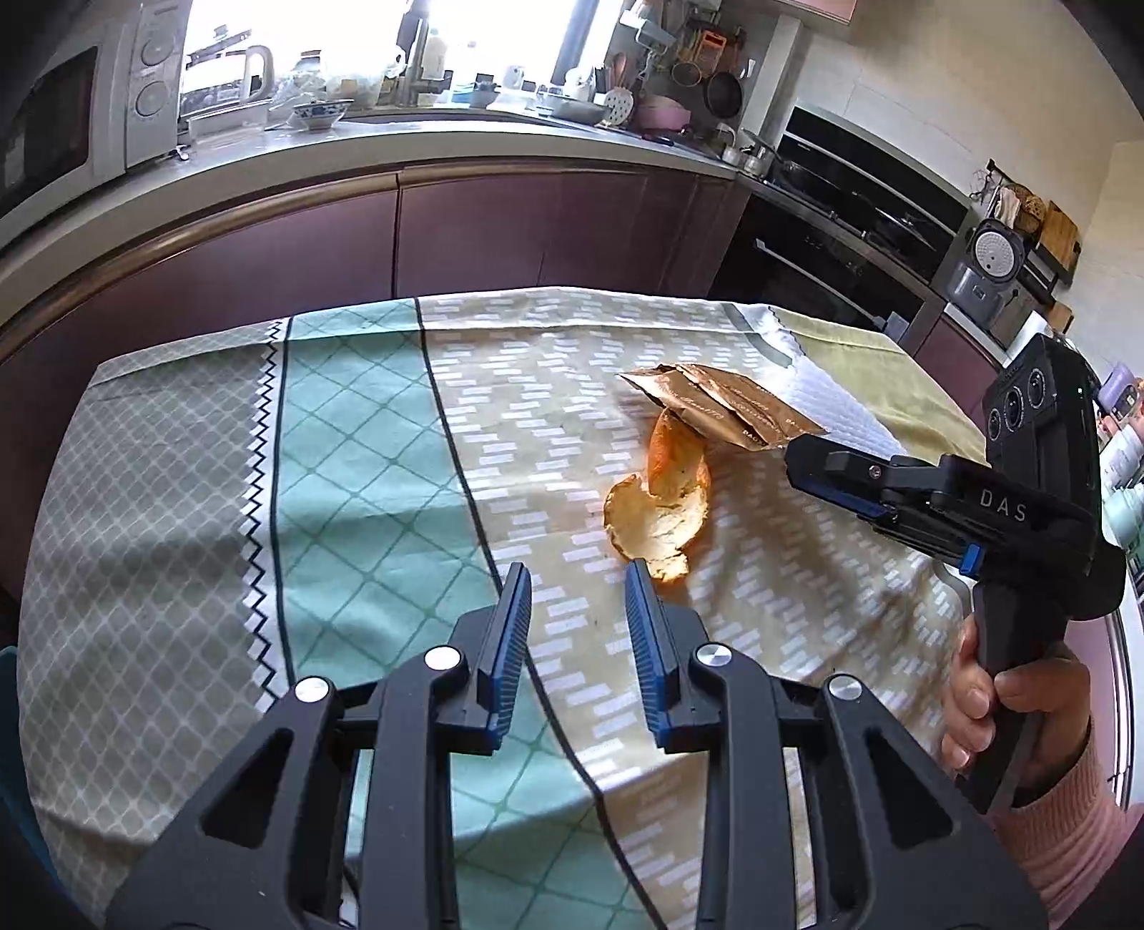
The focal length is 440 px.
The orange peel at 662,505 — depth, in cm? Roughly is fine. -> About 19 centimeters.
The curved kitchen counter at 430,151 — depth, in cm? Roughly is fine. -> About 43 centimeters.
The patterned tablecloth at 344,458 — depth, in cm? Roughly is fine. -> About 17 centimeters.
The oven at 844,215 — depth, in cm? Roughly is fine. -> About 127 centimeters.
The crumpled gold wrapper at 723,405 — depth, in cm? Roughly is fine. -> About 20 centimeters.
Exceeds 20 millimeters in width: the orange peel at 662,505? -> Yes.
